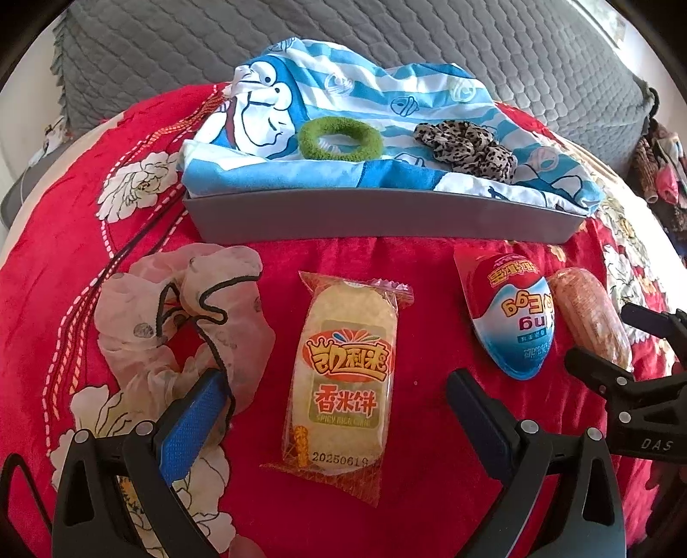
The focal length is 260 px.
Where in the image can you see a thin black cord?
[214, 348]

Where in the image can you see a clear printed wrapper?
(343, 378)

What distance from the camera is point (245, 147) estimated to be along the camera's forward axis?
18.6 centimetres

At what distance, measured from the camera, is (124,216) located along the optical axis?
146 mm

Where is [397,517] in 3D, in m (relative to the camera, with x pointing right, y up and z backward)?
(0.025, -0.095, -0.081)

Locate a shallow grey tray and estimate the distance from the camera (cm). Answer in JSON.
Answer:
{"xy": [378, 210], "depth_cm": 14.2}

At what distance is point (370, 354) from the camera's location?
0.10m

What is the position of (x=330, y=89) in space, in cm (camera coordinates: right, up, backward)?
(-1.0, 23.1, -23.3)

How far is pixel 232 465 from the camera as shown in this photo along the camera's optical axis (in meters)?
0.09

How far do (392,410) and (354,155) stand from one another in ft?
0.54

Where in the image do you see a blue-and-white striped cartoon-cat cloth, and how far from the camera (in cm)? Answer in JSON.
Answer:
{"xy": [369, 95], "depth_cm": 24.1}

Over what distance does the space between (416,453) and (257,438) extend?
68 millimetres

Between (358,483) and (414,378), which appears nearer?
(358,483)

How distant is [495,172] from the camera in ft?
0.55

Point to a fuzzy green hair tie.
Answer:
(339, 140)

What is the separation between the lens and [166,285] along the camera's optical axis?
0.09 m

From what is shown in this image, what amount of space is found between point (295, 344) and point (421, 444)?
0.240 feet

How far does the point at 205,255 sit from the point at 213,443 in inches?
3.19

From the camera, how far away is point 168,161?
18.1 centimetres

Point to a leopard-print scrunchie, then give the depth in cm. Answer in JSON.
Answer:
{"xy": [468, 146], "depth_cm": 18.1}

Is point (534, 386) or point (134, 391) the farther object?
point (534, 386)

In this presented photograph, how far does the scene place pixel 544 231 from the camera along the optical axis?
0.517 feet
